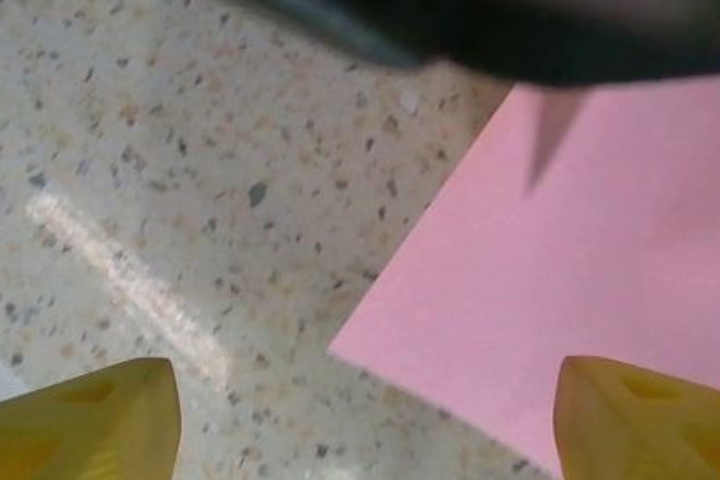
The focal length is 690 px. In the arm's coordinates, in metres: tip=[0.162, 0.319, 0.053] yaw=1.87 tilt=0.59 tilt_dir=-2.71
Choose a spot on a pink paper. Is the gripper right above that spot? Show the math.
Pink paper: at (712, 229)
Going straight down, the gripper lands at: (384, 341)
Offset right in the image ≈ 0.063 m
Offset up in the image ≈ 0.021 m
Image right, in the arm's axes = (cos(yaw), sin(yaw)) = (cos(1.87), sin(1.87)) = (-0.295, 0.956)
Image up, in the arm's axes = (-sin(yaw), cos(yaw)) = (-0.956, -0.295)
Move = offset right · image right + offset up · image up = 0.063 · (-0.295, 0.956) + 0.021 · (-0.956, -0.295) = (-0.039, 0.054) m
Target = tip + move = (0.162, 0.319) + (-0.039, 0.054) = (0.123, 0.373) m
Length of the move = √((-0.039)² + 0.054²) = 0.067 m
Lined up (within 0.02 m)? 0.067 ≥ 0.02, so no
